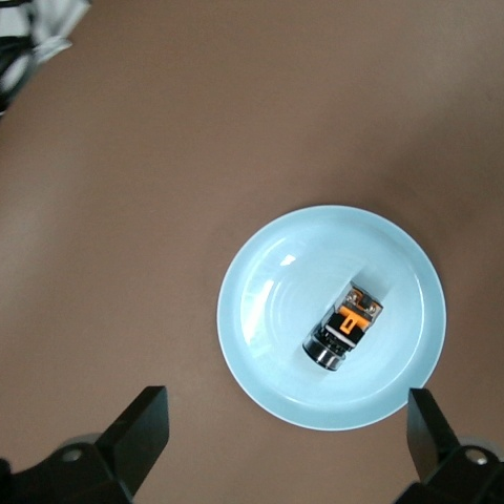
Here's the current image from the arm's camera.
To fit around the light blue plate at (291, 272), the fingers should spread 18.5 cm.
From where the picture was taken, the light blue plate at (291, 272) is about 33.9 cm away.
